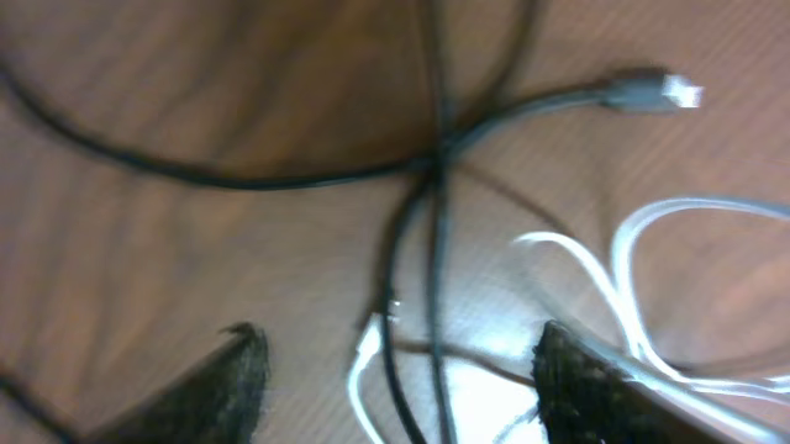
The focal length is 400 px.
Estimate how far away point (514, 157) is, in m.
0.15
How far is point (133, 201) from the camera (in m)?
0.15
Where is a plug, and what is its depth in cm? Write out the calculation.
Position in the image: (648, 90)
Endpoints: (604, 90), (702, 90)
Size in the image = 702 - 604 = 98 px
True size ~ 3.6 cm
Depth = focal length * true size / size in the image = 400 * 3.6 / 98 = 14.7 cm
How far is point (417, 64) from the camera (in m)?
0.14
